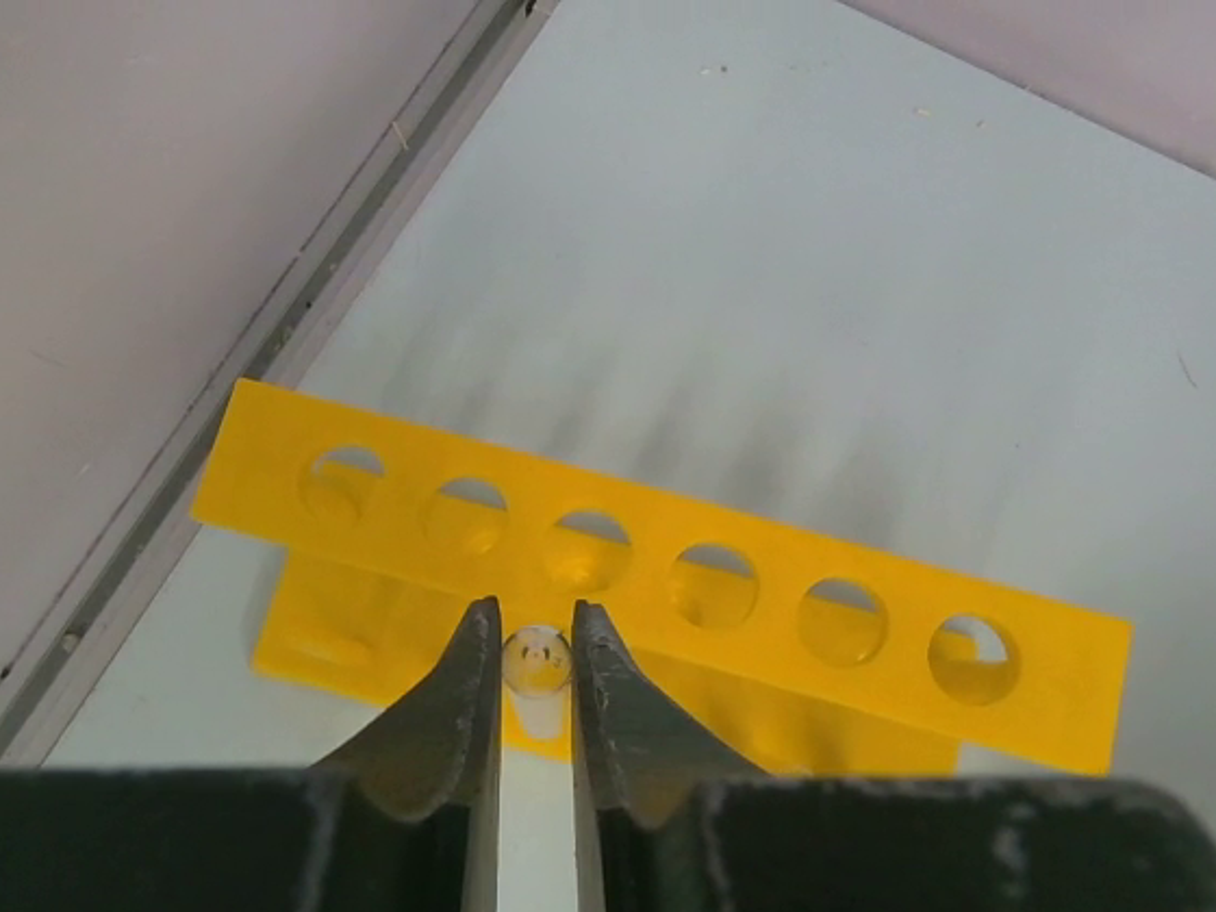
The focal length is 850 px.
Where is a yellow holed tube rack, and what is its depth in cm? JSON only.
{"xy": [852, 628], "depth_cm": 26.4}
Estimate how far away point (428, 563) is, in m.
0.20
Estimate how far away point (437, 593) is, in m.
0.28
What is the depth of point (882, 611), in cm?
20.2
